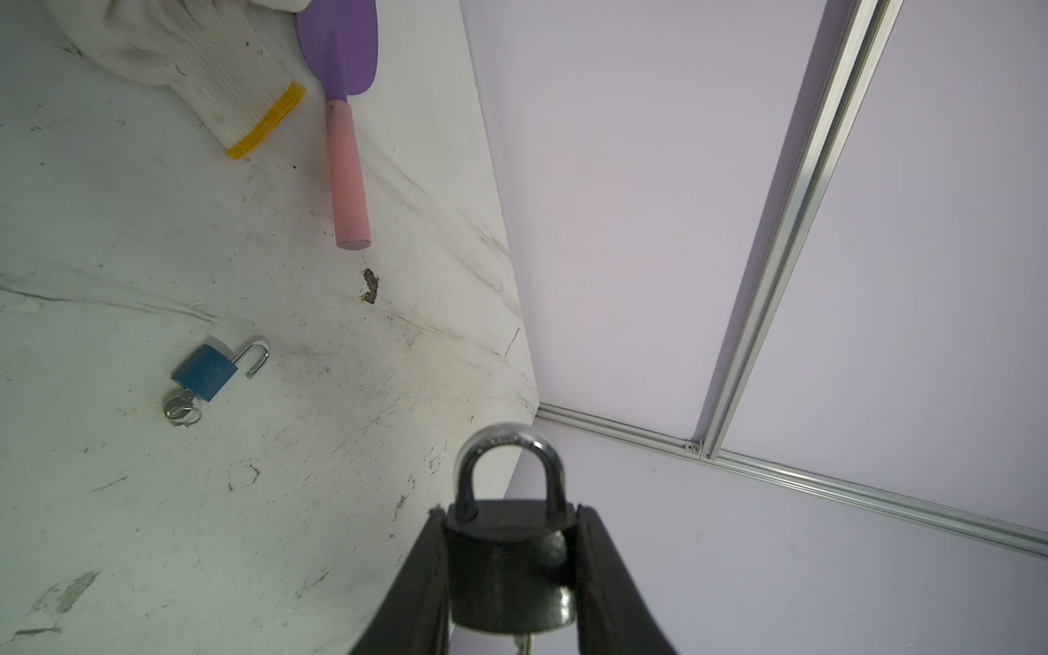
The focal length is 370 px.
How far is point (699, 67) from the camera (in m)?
0.393
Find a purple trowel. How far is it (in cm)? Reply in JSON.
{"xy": [336, 23], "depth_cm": 27.0}
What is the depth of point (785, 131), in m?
0.398
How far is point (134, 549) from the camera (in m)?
0.211
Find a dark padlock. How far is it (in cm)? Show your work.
Location: (511, 540)
Edges: (445, 528), (574, 528)
Size in pixels = 574 − 445 = 129 px
True size ≈ 3.0 cm
Distance from the camera = focal length × true size / size in pixels = 370 × 3.0 / 129 = 8.6 cm
